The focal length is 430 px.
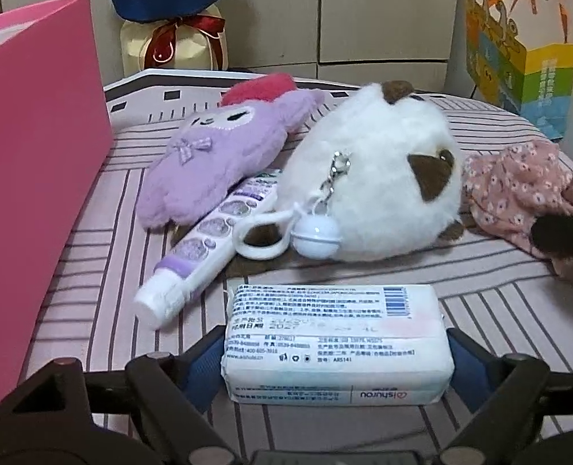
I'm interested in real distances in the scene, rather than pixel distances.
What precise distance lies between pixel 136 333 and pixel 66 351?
3.3 cm

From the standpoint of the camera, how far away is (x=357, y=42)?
0.914m

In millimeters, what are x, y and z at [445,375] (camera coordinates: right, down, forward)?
(51, 47, 129)

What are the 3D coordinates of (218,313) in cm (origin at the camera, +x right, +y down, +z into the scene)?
(-3.0, 3.4, 18.0)

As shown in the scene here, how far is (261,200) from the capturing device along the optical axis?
8.37 inches

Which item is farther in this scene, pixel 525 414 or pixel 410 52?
pixel 410 52

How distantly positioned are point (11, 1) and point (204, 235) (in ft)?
2.932

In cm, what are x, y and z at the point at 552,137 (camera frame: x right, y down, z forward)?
(45.5, -16.7, 62.5)

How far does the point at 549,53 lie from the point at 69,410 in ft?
2.227

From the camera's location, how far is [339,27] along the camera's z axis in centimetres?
88.3

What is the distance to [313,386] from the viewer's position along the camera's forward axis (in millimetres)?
133

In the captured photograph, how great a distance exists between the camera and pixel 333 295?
0.500ft

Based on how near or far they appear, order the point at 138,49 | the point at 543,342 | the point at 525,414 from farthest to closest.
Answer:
the point at 138,49 > the point at 543,342 > the point at 525,414

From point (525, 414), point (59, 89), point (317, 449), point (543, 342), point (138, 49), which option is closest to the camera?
point (525, 414)

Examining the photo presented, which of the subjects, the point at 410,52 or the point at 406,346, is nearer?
the point at 406,346

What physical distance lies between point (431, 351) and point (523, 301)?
0.263ft

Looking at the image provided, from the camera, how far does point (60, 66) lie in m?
0.195

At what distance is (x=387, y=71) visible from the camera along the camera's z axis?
97.3 cm

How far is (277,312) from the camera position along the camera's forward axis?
0.148 metres

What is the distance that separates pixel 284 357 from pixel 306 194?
67 mm

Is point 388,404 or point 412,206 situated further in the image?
point 412,206

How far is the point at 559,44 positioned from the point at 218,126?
0.553 metres

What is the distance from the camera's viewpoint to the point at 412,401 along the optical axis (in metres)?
0.137
